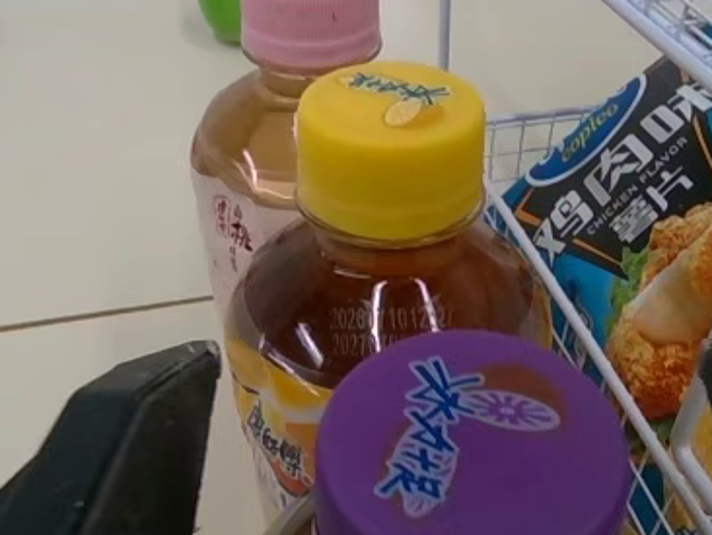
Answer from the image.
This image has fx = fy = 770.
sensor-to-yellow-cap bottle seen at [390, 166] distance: 11.0cm
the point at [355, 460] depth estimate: 6.6cm
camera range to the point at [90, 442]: 7.2cm
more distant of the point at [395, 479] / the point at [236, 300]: the point at [236, 300]
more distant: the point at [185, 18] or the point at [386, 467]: the point at [185, 18]
